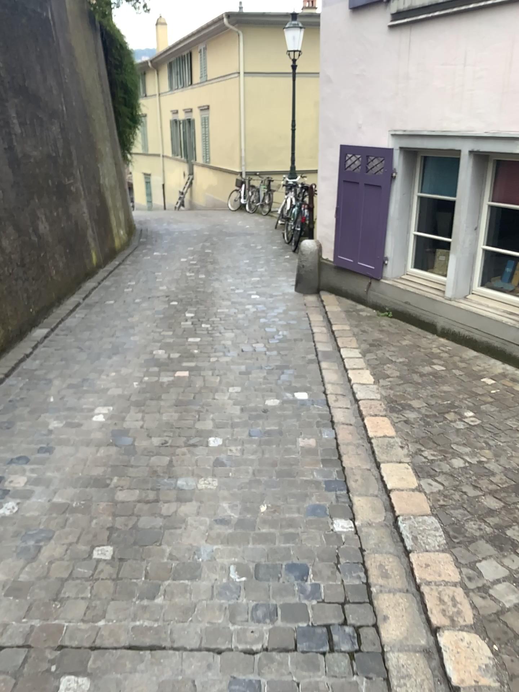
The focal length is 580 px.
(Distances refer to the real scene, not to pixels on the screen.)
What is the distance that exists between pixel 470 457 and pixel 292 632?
1.45 m

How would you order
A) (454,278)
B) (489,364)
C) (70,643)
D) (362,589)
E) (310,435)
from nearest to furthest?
(70,643) < (362,589) < (310,435) < (489,364) < (454,278)

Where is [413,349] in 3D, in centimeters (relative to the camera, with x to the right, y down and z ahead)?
(119, 8, 443)

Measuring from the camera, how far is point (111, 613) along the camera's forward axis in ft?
6.32

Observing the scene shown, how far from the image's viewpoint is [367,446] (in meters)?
2.98

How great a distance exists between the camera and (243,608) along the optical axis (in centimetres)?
196

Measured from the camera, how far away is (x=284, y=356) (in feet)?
14.3

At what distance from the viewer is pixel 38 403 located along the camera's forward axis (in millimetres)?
3594

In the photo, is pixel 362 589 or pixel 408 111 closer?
pixel 362 589

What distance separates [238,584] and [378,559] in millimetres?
545

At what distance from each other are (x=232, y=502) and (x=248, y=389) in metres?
1.27

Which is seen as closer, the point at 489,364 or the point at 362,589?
the point at 362,589

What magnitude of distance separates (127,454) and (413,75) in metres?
3.70

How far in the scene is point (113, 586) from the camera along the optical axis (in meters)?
2.05

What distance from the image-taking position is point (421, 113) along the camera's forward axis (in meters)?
4.59

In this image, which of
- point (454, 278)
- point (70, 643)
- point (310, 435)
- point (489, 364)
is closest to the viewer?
point (70, 643)

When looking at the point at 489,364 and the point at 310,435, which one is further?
the point at 489,364

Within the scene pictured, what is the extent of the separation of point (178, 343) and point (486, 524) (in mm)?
2866

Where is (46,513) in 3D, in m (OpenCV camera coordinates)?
(-0.90, 0.74, 2.45)

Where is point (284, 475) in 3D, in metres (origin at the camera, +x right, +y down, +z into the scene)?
(0.12, 0.66, 2.77)

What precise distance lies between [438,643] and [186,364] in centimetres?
271

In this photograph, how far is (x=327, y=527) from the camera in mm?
2385

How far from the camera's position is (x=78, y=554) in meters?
2.20
